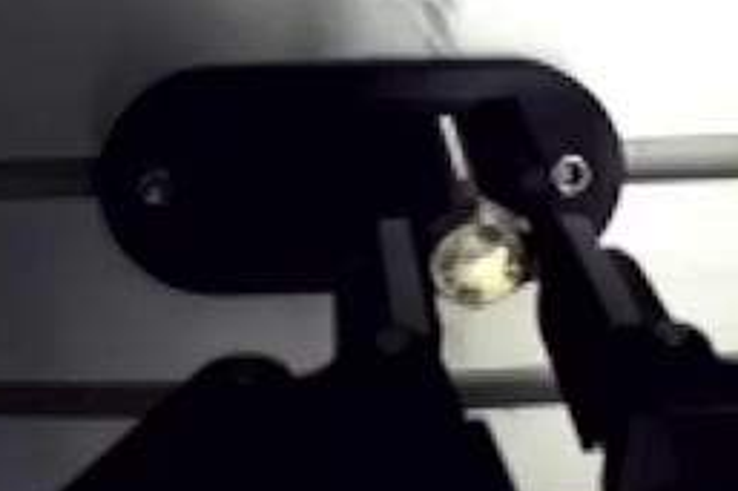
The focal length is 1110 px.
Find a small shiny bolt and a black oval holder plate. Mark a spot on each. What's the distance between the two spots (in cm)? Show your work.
Small shiny bolt: at (567, 170), depth ≈ 21.6 cm
Black oval holder plate: at (259, 162), depth ≈ 21.5 cm
Gap in the image plane ≈ 6.1 cm
Depth gap = 21.6 - 21.5 = 0.1 cm
Distance = √(gap in the image plane² + depth gap²) = √(6.1² + 0.1²) = 6.1 cm
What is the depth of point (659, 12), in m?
0.22
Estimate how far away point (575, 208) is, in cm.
21.6
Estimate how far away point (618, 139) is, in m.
0.21
